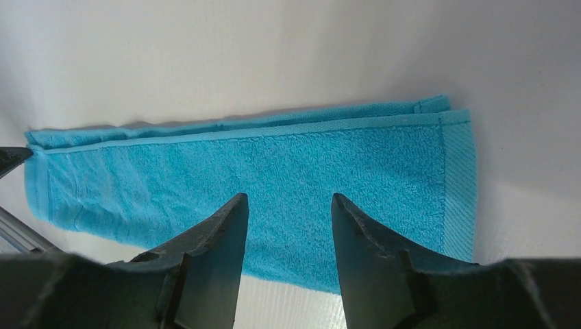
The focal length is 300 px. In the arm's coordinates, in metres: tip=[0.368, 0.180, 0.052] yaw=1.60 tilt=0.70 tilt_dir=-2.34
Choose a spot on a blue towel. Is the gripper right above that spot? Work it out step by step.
Blue towel: pixel (126, 185)
Spot straight below the gripper: (320, 171)
Offset right in the image ~ -0.206 m
Offset up in the image ~ -0.060 m
Image right, in the arm's axes = (cos(yaw), sin(yaw)) = (cos(1.60), sin(1.60)) = (-0.029, 1.000)
Image up, in the arm's axes = (-sin(yaw), cos(yaw)) = (-1.000, -0.029)
Move = offset right * image right + offset up * image up = -0.206 * (-0.029, 1.000) + (-0.060) * (-1.000, -0.029) = (0.066, -0.204) m
New position = tip + move = (0.368, 0.180) + (0.066, -0.204) = (0.434, -0.024) m
Length of the move = sqrt(0.066**2 + (-0.204)**2) = 0.214 m
Lined up (within 0.02 m)? 0.214 >= 0.02, so no
